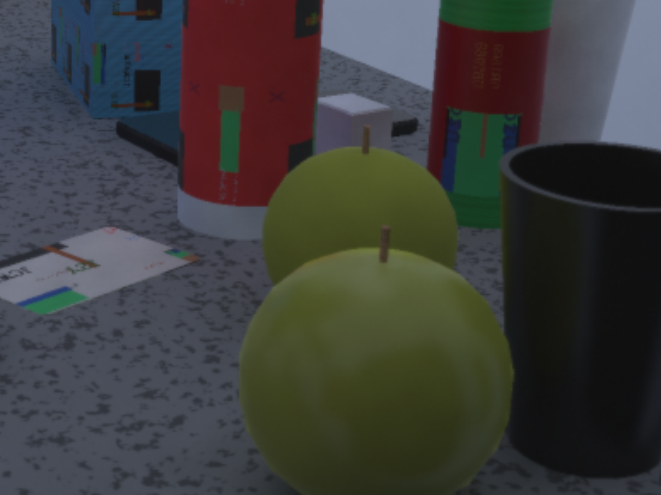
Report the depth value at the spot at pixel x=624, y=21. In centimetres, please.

roughly 72 cm

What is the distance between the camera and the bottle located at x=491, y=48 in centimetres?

roughly 64 cm

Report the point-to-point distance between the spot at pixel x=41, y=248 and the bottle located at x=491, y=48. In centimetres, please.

roughly 21 cm

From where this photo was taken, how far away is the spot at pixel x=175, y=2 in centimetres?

roughly 79 cm

